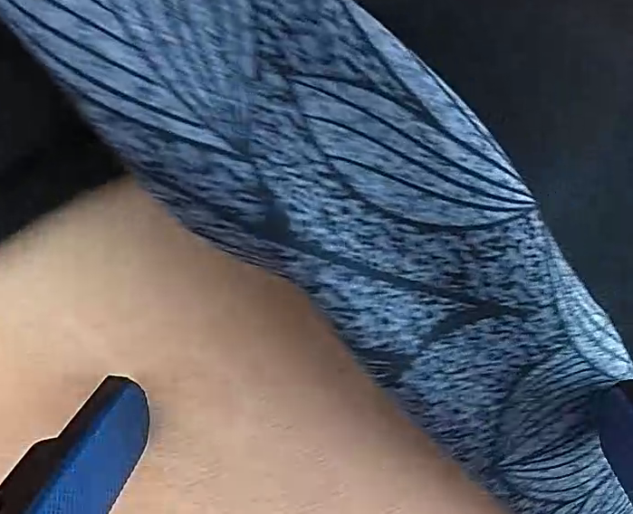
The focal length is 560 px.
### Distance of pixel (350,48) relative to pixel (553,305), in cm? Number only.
6.0

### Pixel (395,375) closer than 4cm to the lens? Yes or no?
no

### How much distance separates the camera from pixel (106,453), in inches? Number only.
3.8

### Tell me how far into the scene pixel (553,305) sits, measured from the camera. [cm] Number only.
9.9

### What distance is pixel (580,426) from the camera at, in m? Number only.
0.106

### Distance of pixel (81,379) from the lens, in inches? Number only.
4.5

